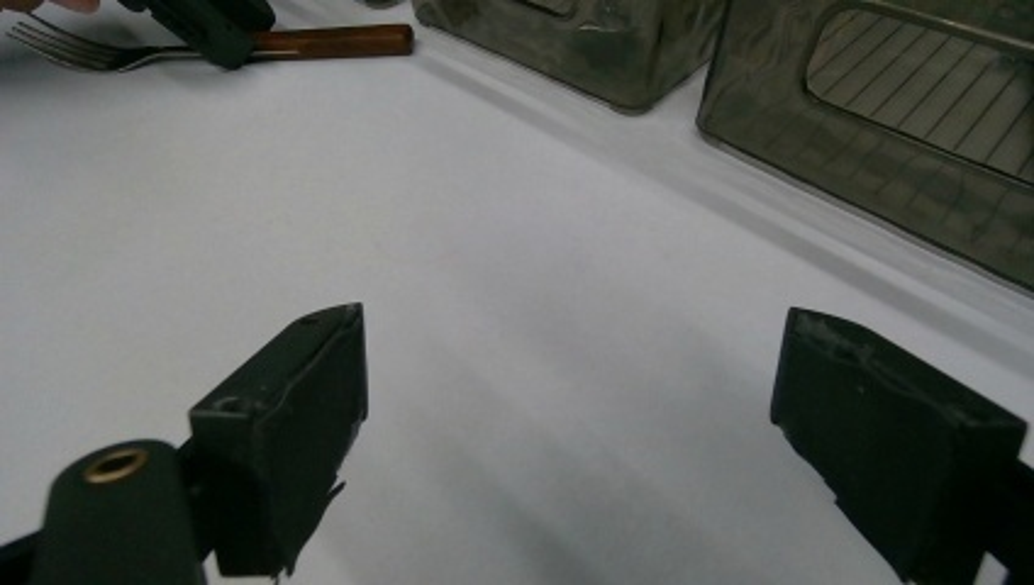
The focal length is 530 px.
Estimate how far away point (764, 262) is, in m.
0.170
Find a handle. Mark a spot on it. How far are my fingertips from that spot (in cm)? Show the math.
Where the fingertips would meet: at (558, 323), depth ≈ 11.2 cm
Handle: at (381, 40), depth ≈ 25.8 cm
Forward = object depth - fingertip depth = 25.8 - 11.2 = 14.6 cm
Right of the fingertips ≈ -7.5 cm
Down from the fingertips ≈ -13.0 cm
Straight-line distance = √(forward² + right² + down²) = √(14.6² + (-7.5)² + (-13.0)²) = 20.9 cm
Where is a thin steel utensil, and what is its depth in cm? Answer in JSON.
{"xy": [74, 52], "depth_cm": 28.3}
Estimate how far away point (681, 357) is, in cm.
15.0
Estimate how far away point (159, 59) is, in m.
0.282
